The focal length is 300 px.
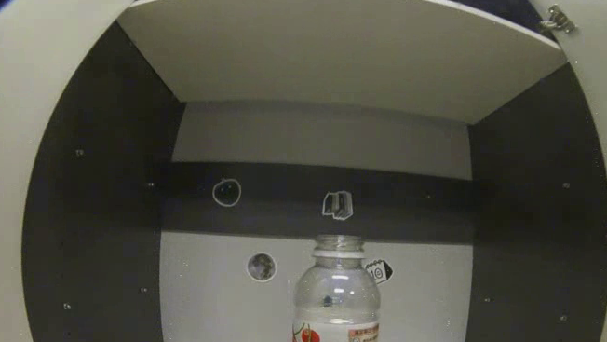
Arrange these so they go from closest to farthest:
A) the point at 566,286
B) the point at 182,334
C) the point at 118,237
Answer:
the point at 566,286, the point at 118,237, the point at 182,334

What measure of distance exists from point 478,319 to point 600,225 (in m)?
0.258

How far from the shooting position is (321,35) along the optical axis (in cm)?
29.7

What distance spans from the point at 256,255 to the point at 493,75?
1.318ft

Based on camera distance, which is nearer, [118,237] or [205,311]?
[118,237]

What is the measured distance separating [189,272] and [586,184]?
47.7 centimetres

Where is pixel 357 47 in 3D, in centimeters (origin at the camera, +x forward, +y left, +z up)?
(31.1, -5.4, 16.2)

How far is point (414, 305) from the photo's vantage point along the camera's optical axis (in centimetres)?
35.7

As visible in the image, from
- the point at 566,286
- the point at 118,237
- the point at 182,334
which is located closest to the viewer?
the point at 566,286

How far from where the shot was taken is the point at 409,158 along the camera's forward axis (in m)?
0.412

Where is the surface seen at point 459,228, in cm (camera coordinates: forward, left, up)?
(38.9, -23.0, -8.9)

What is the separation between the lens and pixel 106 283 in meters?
0.238

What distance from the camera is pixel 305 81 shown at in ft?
1.272

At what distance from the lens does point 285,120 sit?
1.375 feet

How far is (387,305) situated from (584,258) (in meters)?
0.268

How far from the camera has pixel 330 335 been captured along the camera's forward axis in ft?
0.492

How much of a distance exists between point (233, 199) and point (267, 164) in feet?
0.229

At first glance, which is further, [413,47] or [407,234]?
[407,234]

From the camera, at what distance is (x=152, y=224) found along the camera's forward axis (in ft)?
1.176

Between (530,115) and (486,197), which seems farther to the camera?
(486,197)

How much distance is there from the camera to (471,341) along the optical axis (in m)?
0.319

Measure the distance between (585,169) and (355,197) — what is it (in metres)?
0.286

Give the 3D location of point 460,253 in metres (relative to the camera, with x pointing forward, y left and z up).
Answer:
(0.380, -0.232, -0.131)
